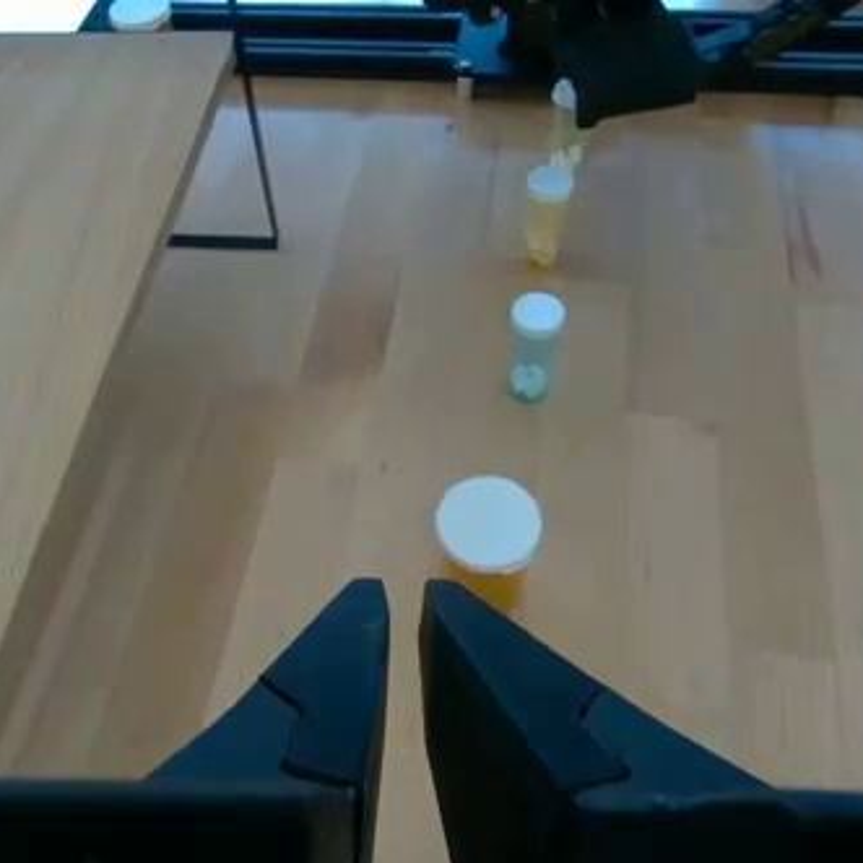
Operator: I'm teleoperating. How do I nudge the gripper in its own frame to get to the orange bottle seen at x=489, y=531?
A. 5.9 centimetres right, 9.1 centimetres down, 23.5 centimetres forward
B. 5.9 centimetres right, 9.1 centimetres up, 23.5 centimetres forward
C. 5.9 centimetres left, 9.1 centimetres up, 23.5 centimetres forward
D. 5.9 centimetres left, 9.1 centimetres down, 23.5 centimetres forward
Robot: A.
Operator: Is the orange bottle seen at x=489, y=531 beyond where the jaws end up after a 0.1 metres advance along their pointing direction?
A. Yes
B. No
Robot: A.
